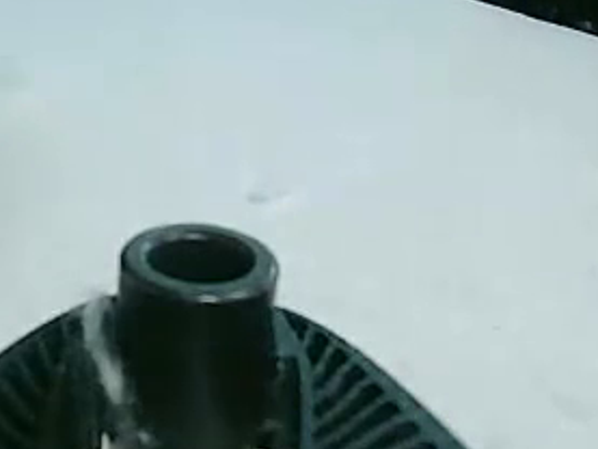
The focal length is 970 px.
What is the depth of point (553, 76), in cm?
42.0
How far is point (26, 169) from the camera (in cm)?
35.5
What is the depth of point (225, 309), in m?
0.12
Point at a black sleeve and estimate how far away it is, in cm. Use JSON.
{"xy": [191, 374], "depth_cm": 12.2}
